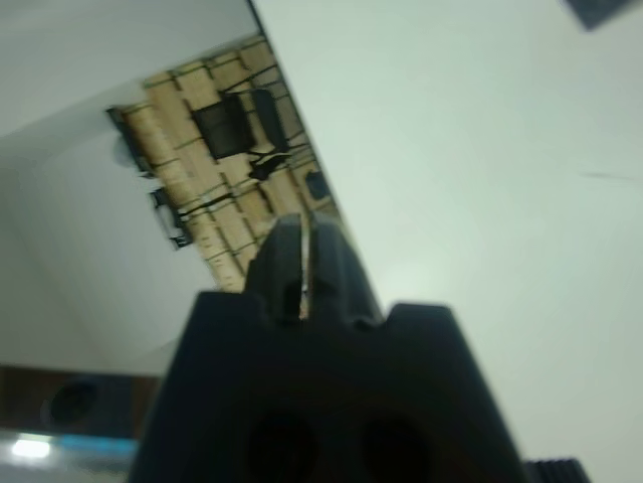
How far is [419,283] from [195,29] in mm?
2699

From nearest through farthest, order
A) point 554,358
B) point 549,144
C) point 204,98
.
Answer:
point 549,144
point 554,358
point 204,98

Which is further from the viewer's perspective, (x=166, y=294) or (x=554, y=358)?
(x=166, y=294)

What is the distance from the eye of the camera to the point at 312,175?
2503 mm

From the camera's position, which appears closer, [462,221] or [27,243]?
[462,221]

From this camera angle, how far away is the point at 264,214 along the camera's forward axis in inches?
123.19

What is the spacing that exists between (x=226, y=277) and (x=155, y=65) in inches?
76.88

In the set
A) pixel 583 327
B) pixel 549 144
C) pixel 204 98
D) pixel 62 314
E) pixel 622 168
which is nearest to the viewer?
pixel 622 168

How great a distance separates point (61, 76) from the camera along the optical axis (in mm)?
2079

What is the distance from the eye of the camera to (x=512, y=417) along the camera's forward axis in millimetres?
400

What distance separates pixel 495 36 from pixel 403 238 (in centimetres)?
28.6

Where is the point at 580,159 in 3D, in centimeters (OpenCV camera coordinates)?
(17.7, -5.3, 18.6)

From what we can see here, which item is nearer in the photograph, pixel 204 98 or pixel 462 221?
pixel 462 221

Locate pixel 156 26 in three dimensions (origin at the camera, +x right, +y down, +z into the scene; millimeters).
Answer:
(-1105, -1618, 2199)

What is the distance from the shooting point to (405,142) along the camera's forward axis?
1.119 ft

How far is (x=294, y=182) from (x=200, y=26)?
4.676 feet

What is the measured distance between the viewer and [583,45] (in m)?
0.156

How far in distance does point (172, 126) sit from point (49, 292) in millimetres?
2124

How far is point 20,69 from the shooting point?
1984mm

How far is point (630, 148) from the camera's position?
0.158 m

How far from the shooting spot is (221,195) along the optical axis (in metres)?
2.864

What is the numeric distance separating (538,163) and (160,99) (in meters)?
2.959

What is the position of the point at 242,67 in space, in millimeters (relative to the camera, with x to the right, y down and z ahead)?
(-547, -1564, 2656)
